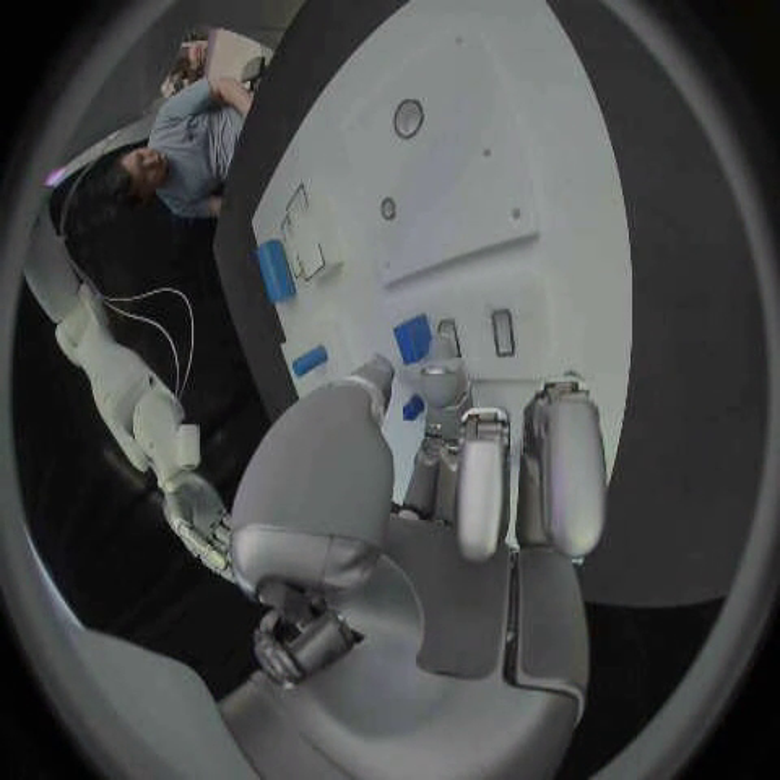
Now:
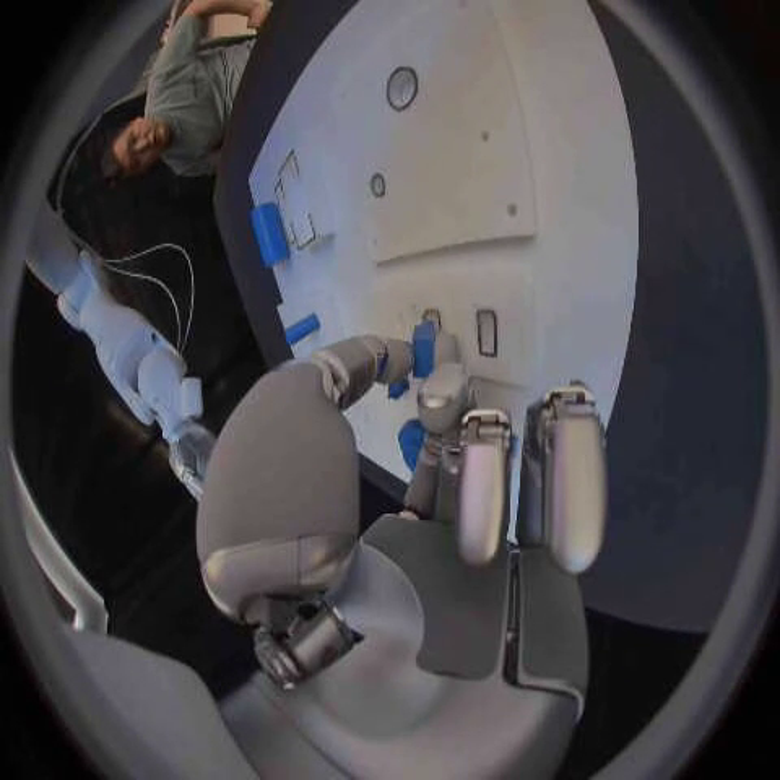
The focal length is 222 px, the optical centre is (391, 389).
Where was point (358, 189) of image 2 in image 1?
[368, 215]
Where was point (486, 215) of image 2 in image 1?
[493, 222]
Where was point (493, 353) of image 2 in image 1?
[510, 352]
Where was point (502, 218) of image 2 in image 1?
[507, 222]
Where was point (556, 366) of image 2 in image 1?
[569, 353]
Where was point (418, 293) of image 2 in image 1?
[431, 307]
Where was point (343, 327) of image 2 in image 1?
[352, 354]
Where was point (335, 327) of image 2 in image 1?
[343, 355]
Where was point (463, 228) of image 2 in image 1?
[473, 237]
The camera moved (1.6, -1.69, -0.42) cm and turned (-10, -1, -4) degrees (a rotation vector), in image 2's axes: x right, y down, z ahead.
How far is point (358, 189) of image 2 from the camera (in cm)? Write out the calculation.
Same point in image 1: (368, 215)
Lens distortion: too large to triangulate
Estimated depth ≈ 12.8 cm
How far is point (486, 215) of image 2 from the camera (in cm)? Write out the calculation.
Same point in image 1: (493, 222)
Lens distortion: too large to triangulate
Estimated depth ≈ 8.9 cm
